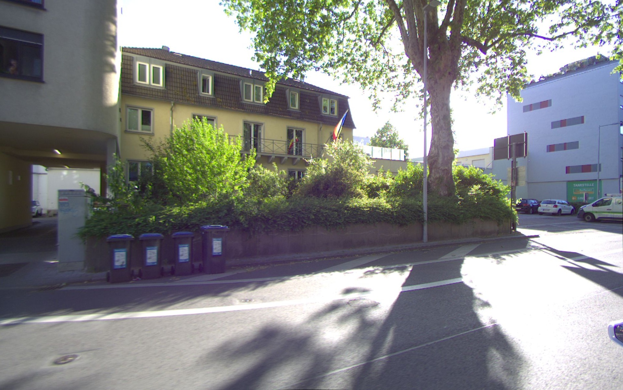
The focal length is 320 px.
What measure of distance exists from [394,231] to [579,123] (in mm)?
40518

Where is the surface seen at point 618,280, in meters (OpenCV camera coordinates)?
(5.77, 1.52, 6.05)

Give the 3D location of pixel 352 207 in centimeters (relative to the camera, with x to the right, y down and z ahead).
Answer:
(131, 35, 1094)

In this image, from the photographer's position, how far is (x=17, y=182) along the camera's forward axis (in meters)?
15.7

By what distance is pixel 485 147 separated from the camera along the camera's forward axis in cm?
4055

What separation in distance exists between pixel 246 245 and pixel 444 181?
34.1 feet

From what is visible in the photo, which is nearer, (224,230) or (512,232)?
(224,230)

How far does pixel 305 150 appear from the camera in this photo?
2616cm

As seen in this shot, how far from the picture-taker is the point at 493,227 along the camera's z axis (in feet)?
48.8

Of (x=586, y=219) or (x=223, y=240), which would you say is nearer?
(x=223, y=240)

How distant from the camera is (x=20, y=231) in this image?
44.1ft

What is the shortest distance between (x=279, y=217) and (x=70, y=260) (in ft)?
16.7

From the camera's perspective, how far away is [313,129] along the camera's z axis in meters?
26.6

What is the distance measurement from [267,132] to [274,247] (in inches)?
650

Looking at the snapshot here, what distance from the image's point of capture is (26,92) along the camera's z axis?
958 centimetres

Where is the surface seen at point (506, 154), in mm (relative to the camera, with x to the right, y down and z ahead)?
(10682, -2292, 17715)

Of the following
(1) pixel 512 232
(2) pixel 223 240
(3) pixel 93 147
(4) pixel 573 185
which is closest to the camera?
(2) pixel 223 240

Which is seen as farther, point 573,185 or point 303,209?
point 573,185

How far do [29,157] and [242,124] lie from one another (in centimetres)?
1216

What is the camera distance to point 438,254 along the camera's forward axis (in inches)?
385

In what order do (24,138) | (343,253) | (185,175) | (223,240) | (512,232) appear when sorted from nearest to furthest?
(223,240)
(185,175)
(343,253)
(24,138)
(512,232)

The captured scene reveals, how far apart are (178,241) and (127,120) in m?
16.6

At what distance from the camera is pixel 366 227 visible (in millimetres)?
11021
